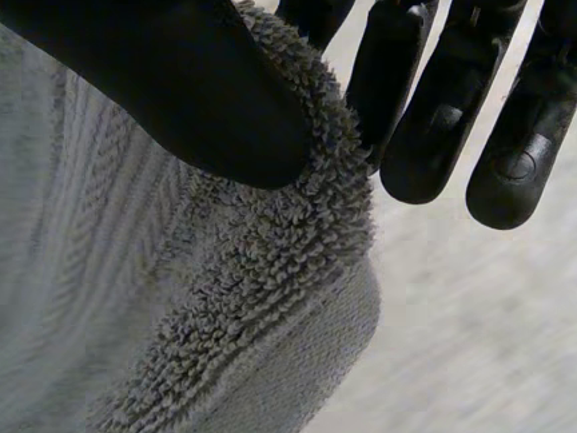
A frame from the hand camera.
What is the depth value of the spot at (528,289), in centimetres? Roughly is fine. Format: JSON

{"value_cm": 57}

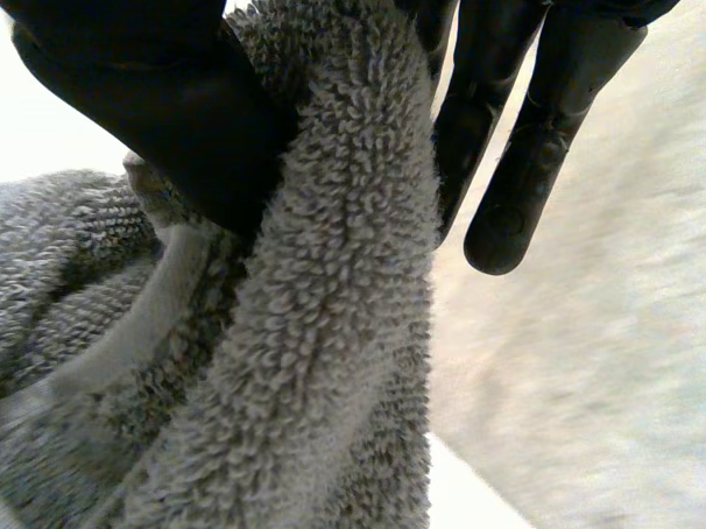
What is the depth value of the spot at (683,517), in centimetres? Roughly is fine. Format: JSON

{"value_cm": 48}

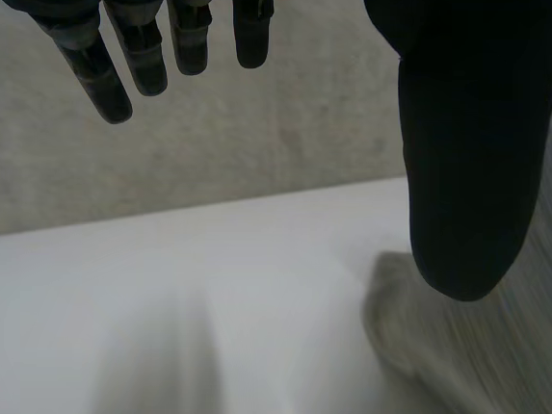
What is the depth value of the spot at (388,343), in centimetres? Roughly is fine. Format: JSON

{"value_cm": 31}

